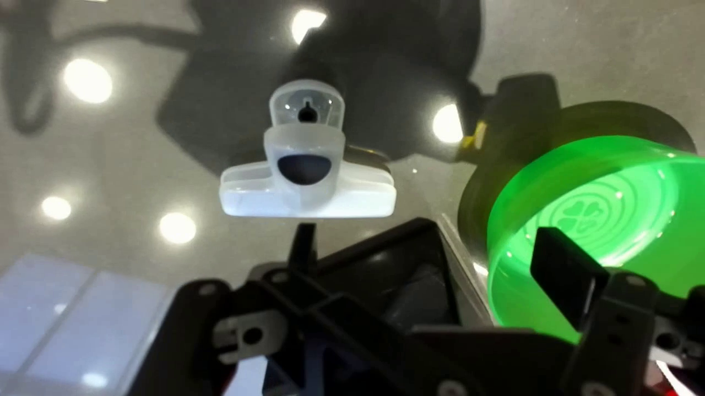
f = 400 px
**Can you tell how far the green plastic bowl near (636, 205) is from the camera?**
0.207 m

